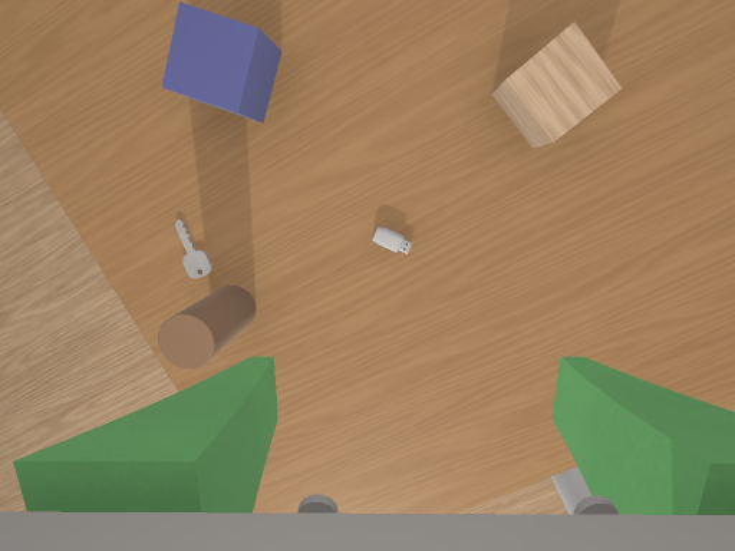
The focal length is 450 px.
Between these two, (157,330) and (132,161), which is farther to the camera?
(157,330)

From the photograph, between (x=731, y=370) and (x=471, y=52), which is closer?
(x=471, y=52)

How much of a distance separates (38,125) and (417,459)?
357 millimetres

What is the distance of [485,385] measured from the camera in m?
0.319

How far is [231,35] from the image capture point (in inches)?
9.60

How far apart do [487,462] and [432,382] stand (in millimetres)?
74

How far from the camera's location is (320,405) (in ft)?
1.096

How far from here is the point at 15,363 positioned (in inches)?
42.99

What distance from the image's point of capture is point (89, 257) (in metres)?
1.019

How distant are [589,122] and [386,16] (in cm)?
14.1

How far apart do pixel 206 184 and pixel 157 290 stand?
86 mm

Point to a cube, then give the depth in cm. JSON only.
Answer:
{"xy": [556, 88], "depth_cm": 23.8}

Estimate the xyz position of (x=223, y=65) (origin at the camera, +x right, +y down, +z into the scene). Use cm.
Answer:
(-7.9, -11.5, 24.7)

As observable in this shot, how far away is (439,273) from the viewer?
0.306m

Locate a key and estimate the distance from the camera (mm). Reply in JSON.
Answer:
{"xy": [193, 256], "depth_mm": 316}

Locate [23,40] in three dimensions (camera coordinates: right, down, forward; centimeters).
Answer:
(-22.7, -15.5, 29.9)

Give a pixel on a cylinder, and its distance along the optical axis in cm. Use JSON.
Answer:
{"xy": [206, 327], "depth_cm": 25.1}

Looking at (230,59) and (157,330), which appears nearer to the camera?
(230,59)

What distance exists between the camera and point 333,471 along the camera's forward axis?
1.129 feet

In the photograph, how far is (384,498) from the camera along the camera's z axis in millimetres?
345

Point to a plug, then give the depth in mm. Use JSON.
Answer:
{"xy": [391, 240], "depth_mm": 296}
